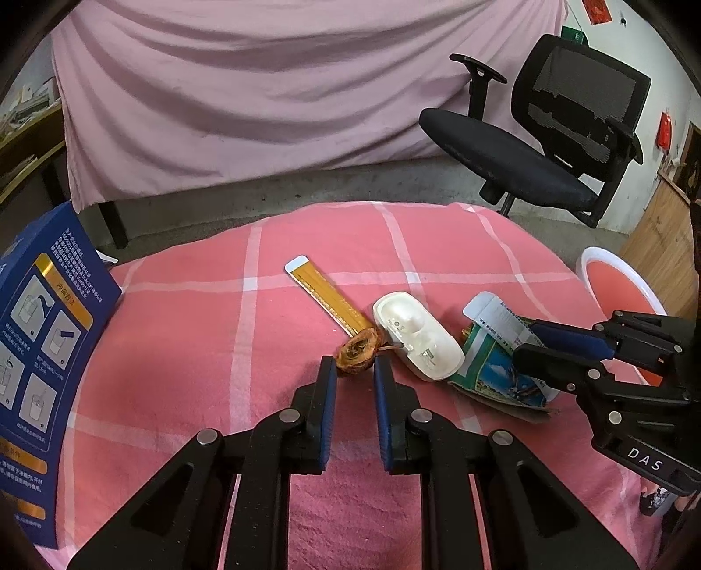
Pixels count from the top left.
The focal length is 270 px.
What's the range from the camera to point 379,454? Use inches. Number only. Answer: 3.8
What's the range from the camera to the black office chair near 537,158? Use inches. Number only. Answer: 18.8
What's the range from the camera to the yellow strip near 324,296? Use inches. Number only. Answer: 6.1
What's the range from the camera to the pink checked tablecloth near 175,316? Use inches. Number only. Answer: 5.2
